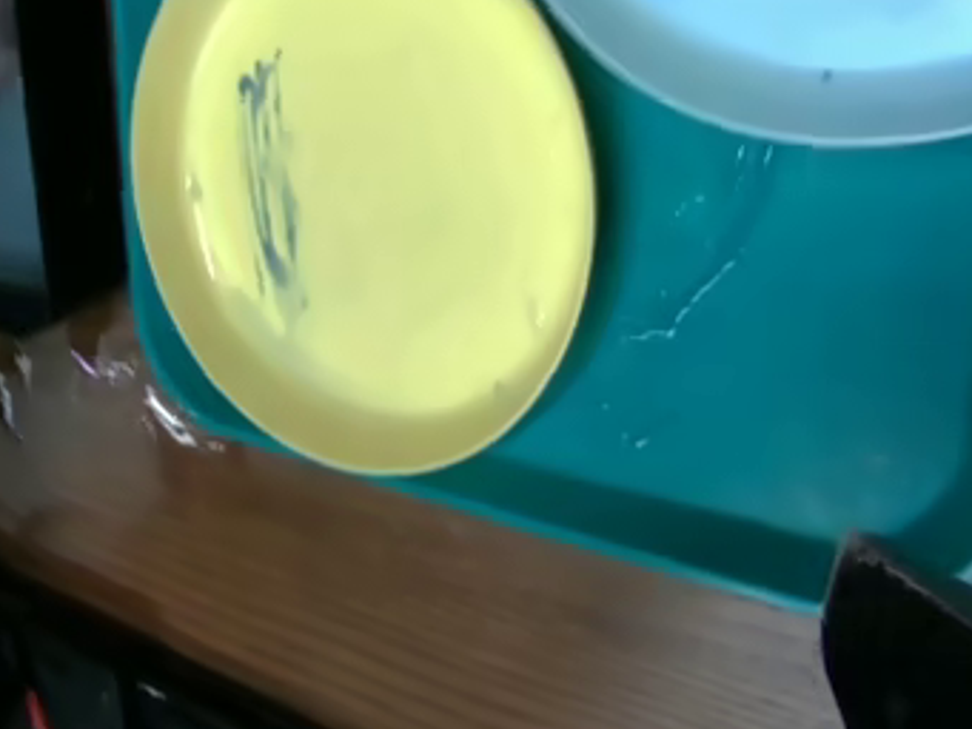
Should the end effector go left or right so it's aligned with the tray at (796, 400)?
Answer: right
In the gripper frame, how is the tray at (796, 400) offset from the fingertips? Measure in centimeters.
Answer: right by 10.3 cm / down by 6.4 cm / forward by 12.8 cm
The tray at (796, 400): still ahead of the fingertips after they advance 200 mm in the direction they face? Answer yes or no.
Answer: no
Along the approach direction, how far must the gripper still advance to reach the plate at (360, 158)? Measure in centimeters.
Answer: approximately 21.8 cm
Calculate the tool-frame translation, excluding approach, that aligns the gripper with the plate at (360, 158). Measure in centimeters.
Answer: left by 1.3 cm / down by 3.0 cm
